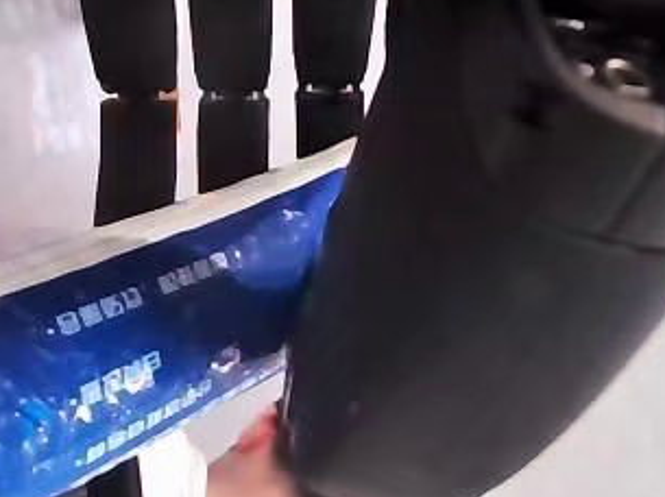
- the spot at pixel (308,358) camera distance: 3.8 inches
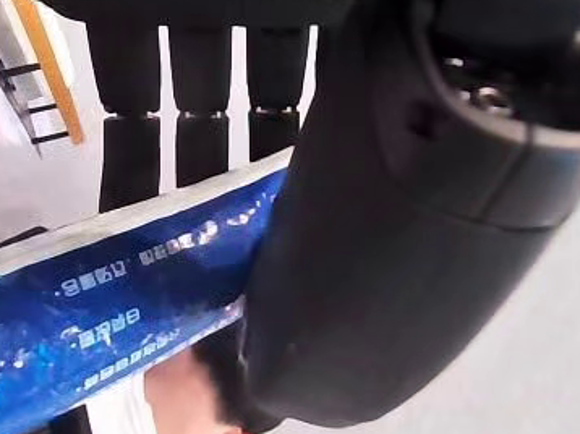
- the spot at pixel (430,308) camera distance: 2.8 inches
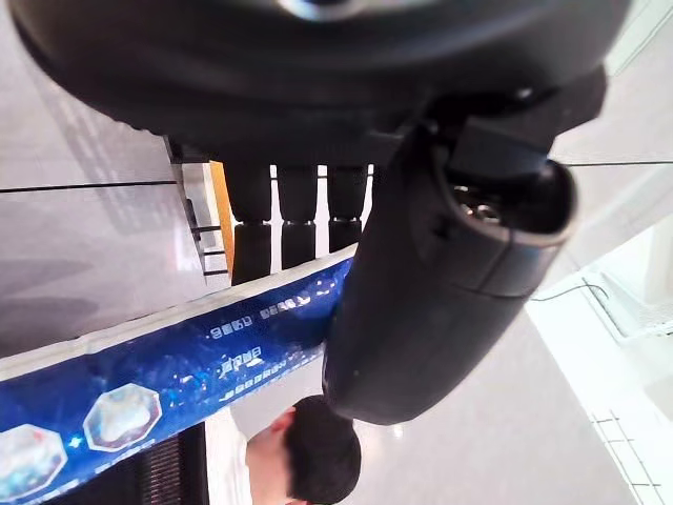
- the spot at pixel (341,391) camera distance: 3.7 inches
